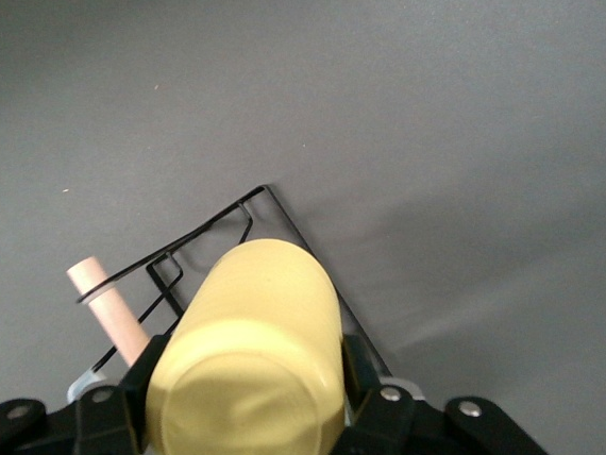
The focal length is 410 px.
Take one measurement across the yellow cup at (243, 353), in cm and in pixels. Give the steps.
True span ≈ 5.6 cm
Endpoints: (163, 353), (341, 353)
Span in pixels = 341 - 163 = 178 px
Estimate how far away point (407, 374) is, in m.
0.355
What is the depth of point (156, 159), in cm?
35.9
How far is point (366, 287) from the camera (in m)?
0.350
